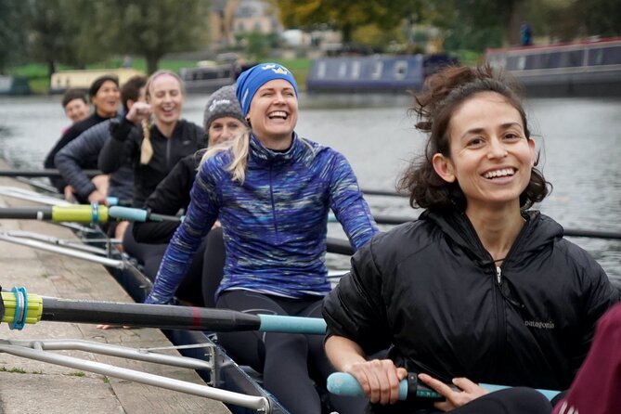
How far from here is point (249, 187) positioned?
482 cm

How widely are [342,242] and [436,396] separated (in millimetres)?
3209

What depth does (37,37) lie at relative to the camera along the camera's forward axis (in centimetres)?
6675

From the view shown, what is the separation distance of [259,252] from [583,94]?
94.9 ft

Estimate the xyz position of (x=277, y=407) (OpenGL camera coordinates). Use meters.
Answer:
(-0.12, -0.69, -3.93)

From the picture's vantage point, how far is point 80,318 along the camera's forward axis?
412 cm

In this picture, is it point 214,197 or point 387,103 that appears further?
point 387,103

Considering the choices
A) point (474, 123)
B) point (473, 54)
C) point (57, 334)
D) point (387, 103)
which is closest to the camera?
point (474, 123)

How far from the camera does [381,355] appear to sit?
448 cm

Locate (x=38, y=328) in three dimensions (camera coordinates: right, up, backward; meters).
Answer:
(-1.35, -0.60, -5.62)

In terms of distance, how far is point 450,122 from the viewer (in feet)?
10.2

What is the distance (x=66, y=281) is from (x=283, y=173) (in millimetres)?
2710

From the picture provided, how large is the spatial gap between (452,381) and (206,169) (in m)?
2.21

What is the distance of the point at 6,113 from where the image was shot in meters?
39.3

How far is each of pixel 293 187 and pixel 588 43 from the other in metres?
29.6

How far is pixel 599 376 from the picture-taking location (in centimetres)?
163

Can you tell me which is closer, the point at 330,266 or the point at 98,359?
the point at 98,359

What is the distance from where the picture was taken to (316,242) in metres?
4.88

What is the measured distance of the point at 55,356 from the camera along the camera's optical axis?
172 inches

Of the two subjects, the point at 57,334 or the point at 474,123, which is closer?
the point at 474,123

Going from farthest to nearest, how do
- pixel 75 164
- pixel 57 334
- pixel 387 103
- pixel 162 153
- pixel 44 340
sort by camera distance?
pixel 387 103, pixel 75 164, pixel 162 153, pixel 57 334, pixel 44 340

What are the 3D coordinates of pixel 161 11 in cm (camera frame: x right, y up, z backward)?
(-784, 1025, -5944)

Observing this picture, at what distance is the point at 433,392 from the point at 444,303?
0.23 metres
